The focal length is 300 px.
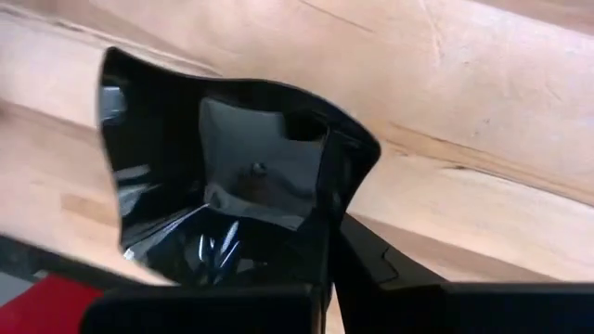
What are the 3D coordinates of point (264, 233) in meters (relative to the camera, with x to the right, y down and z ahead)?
(-0.016, 0.027, 0.123)

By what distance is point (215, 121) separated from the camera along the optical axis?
112 millimetres

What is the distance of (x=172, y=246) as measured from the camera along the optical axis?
12.2 centimetres

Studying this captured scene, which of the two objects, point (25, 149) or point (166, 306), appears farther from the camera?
point (25, 149)

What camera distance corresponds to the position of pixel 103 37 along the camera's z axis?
114mm

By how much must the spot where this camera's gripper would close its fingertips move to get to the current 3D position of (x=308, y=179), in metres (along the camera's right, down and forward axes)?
(-0.008, -0.014, 0.004)

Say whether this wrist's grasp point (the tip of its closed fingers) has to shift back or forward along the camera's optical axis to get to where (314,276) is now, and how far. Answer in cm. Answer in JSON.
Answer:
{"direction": "back", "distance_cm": 4.9}

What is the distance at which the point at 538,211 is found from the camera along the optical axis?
0.112m

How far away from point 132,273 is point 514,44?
212 millimetres

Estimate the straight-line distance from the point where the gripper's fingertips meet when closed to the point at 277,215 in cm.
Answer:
2.4

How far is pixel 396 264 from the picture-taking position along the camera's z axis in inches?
2.54

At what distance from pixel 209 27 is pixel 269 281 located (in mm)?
89

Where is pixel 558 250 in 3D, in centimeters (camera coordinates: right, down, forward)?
(10.3, 3.4, 12.0)

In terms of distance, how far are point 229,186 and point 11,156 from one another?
0.124 meters

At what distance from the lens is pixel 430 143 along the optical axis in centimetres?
10.8

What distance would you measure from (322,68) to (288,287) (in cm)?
8.4

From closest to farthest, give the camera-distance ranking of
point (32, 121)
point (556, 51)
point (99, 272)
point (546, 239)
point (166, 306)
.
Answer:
point (166, 306), point (556, 51), point (546, 239), point (32, 121), point (99, 272)

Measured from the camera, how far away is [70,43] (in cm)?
11.7

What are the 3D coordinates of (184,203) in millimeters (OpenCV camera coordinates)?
(-48, 15, 123)

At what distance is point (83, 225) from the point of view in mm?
166

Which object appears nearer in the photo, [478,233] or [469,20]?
[469,20]

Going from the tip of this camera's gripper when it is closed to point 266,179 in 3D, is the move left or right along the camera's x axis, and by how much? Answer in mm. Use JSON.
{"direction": "left", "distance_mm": 24}

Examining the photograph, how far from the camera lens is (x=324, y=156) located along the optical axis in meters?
0.108

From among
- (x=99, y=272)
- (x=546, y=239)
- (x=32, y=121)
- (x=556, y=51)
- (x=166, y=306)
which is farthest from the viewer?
(x=99, y=272)

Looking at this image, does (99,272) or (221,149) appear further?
(99,272)

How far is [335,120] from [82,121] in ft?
0.375

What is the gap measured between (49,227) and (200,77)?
0.143 metres
